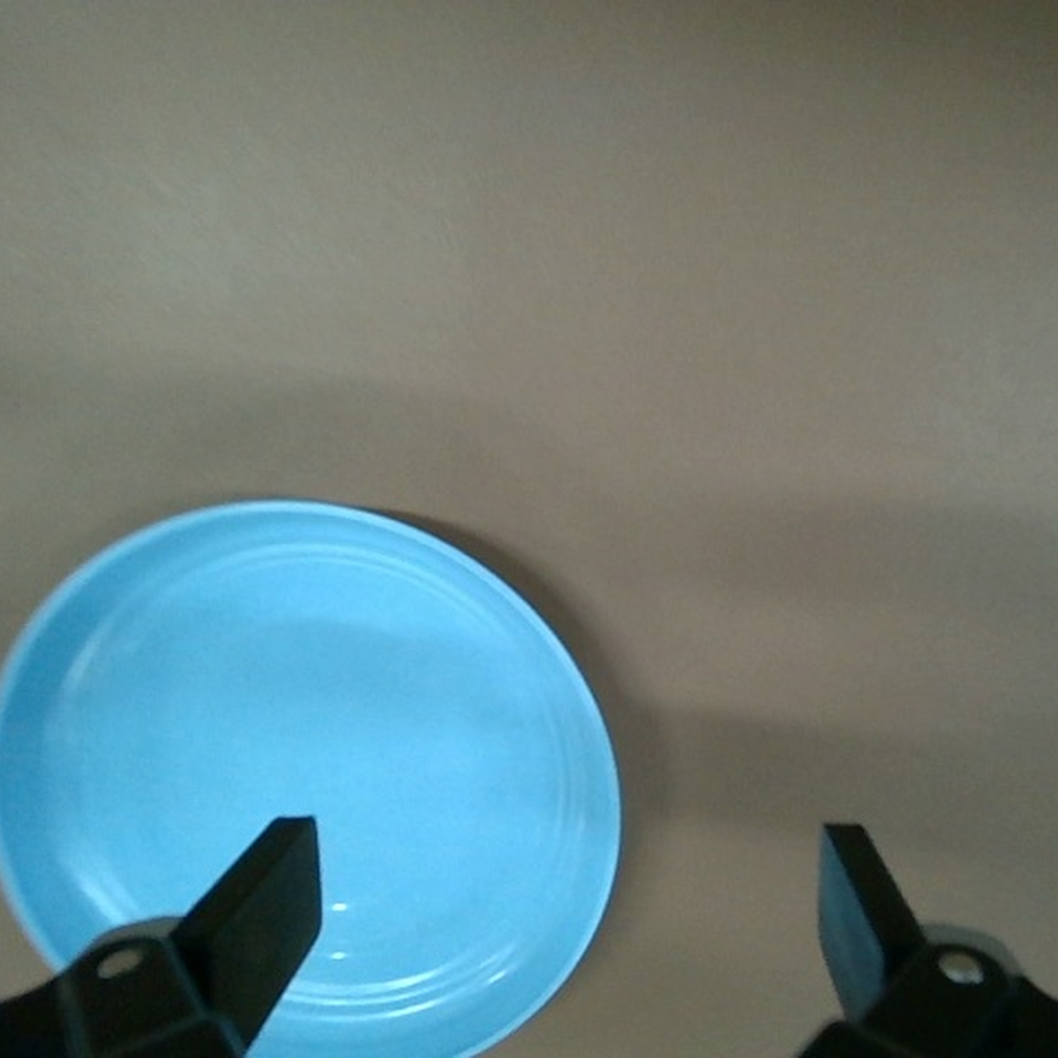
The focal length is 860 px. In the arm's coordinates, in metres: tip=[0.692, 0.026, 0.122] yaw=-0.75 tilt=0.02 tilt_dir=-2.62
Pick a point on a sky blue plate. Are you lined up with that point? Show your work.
Sky blue plate: pixel (300, 761)
Where the gripper would land: (600, 663)
Gap right in the picture: about -0.099 m
Gap up in the picture: about -0.031 m
Picture right, in the arm's axes = (cos(yaw), sin(yaw)) = (cos(-0.75), sin(-0.75)) = (0.732, -0.682)
Picture up, in the arm's axes = (-sin(yaw), cos(yaw)) = (0.682, 0.732)
Move = gap right * picture right + gap up * picture up = -0.099 * (0.732, -0.682) + (-0.031) * (0.682, 0.732) = (-0.094, 0.045) m
New position = tip + move = (0.692, 0.026) + (-0.094, 0.045) = (0.598, 0.071) m
Distance to move = sqrt((-0.094)^2 + 0.045^2) = 0.104 m
Lined up (within 0.02 m)? 0.104 >= 0.02, so no
